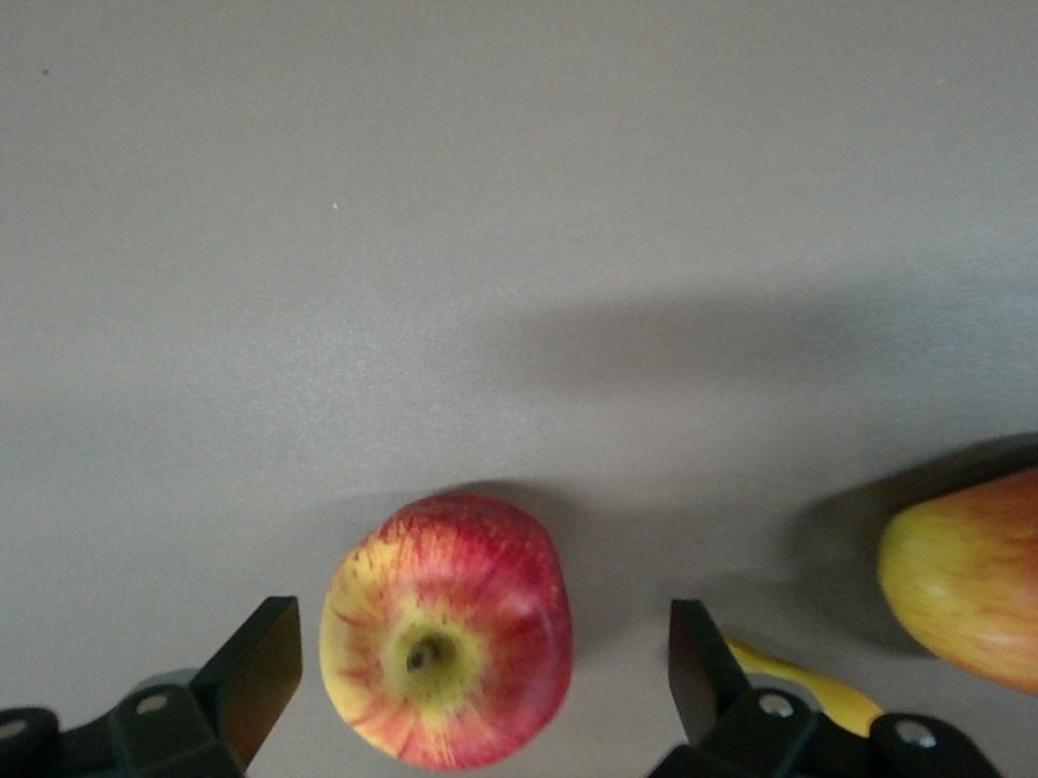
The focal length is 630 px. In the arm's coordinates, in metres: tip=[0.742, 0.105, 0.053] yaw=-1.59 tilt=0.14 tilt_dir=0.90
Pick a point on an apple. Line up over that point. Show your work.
Apple: at (446, 652)
Where the gripper would land: (484, 633)
Offset right in the picture ≈ -0.009 m
Offset up in the picture ≈ -0.002 m
Picture right, in the arm's axes = (cos(yaw), sin(yaw)) = (cos(-1.59), sin(-1.59)) = (-0.019, -1.000)
Picture up, in the arm's axes = (-sin(yaw), cos(yaw)) = (1.000, -0.019)
Move = offset right × picture right + offset up × picture up = -0.009 × (-0.019, -1.000) + (-0.002) × (1.000, -0.019) = (-0.002, 0.009) m
Goal = tip + move = (0.742, 0.105) + (-0.002, 0.009) = (0.740, 0.114) m
Distance to move = √((-0.002)² + 0.009²) = 0.009 m
Already lined up (within 0.02 m)? 0.009 < 0.02, so yes
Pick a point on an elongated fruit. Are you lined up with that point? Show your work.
Elongated fruit: at (965, 577)
Where the gripper would land: (484, 633)
Offset right in the picture ≈ 0.125 m
Offset up in the picture ≈ 0.012 m
Picture right, in the arm's axes = (cos(yaw), sin(yaw)) = (cos(-1.59), sin(-1.59)) = (-0.019, -1.000)
Picture up, in the arm's axes = (-sin(yaw), cos(yaw)) = (1.000, -0.019)
Move = offset right × picture right + offset up × picture up = 0.125 × (-0.019, -1.000) + 0.012 × (1.000, -0.019) = (0.010, -0.125) m
Goal = tip + move = (0.742, 0.105) + (0.010, -0.125) = (0.752, -0.020) m
Distance to move = √(0.010² + (-0.125)²) = 0.125 m
Lined up (within 0.02 m)? 0.125 ≥ 0.02, so no
